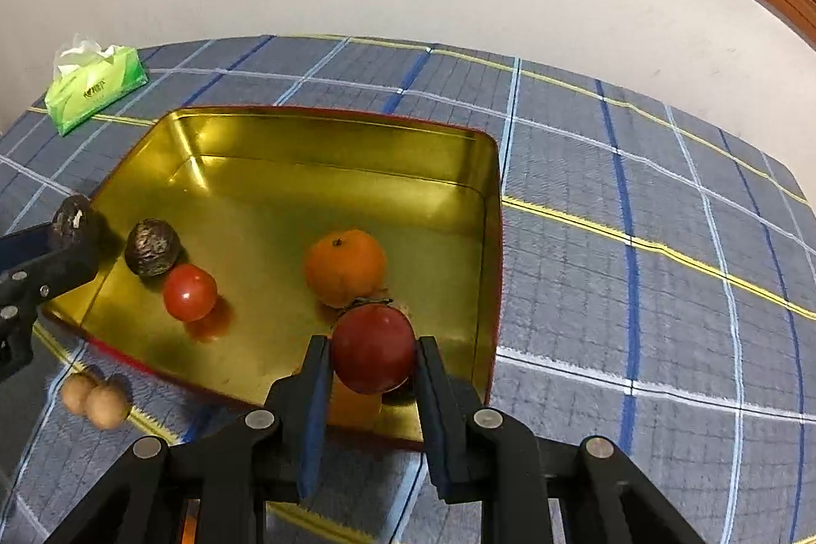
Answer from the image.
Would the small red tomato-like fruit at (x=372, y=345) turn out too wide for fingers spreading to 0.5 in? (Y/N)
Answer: Y
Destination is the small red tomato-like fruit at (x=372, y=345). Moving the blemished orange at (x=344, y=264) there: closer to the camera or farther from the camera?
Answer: closer
